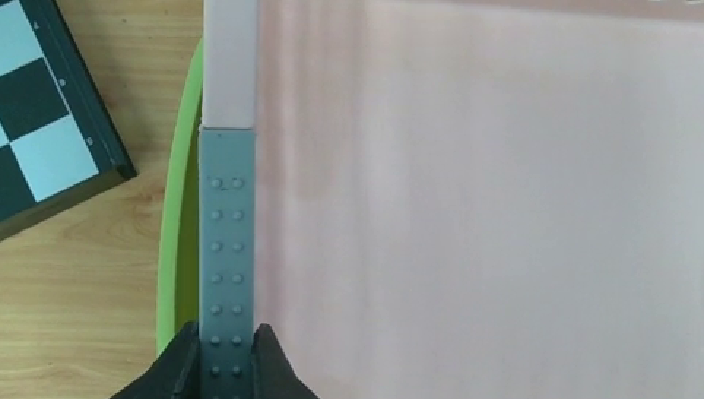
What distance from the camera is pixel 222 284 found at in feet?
0.398

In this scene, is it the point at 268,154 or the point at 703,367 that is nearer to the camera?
the point at 268,154

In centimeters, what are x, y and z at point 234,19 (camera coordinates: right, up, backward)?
(-2.3, 3.5, -12.3)

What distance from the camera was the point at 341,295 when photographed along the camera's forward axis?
0.213 m

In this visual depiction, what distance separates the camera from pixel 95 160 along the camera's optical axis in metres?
0.315

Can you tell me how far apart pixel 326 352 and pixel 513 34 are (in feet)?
0.415

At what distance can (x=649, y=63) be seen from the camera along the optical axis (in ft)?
0.817

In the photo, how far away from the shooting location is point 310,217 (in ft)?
0.689

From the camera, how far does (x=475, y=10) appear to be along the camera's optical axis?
8.93 inches

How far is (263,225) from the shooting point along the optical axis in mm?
205

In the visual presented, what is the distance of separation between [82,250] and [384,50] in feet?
0.721

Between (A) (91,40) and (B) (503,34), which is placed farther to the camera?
(A) (91,40)

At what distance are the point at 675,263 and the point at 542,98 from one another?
0.270 ft

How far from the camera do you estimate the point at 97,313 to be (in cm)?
33.7

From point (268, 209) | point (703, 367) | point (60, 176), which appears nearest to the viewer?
point (268, 209)

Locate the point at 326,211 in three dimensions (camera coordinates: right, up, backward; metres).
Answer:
(-0.009, -0.004, -0.212)

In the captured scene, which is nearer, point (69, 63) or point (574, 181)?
point (574, 181)

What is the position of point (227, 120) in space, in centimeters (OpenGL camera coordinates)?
(-2.5, 1.5, -12.3)

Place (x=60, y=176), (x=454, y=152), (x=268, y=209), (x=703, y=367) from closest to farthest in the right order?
(x=268, y=209) → (x=454, y=152) → (x=703, y=367) → (x=60, y=176)

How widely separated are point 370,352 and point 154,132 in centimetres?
21.0

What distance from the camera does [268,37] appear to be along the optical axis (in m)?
0.205

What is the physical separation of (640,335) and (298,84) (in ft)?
0.515

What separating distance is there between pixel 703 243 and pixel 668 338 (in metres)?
0.038
